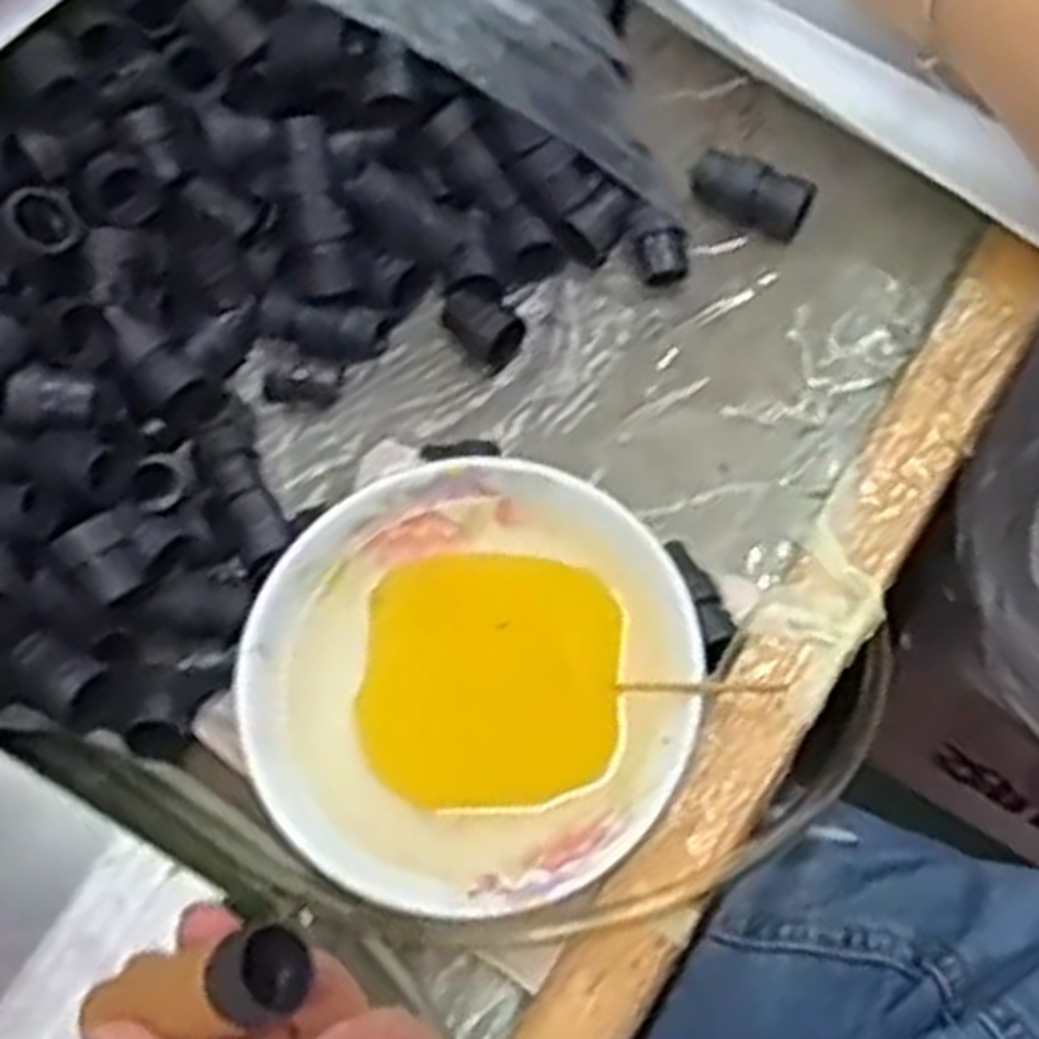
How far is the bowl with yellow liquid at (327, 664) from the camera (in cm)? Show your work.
Opposite edges: (232, 698), (703, 698)
True size: about 14.3 cm
Size in pixels = 703 - 232 = 471 px
Focal length: about 1490 px
Depth = focal length * true size / size in pixels = 1490 * 14.3 / 471 = 45.2 cm
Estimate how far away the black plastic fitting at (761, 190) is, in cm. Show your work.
Opposite edges: (691, 167), (806, 217)
True size: about 4.3 cm
Size in pixels = sqrt((806 - 691)^2 + (217 - 167)^2) = 125 px
Depth = focal length * true size / size in pixels = 1490 * 4.3 / 125 = 51.3 cm
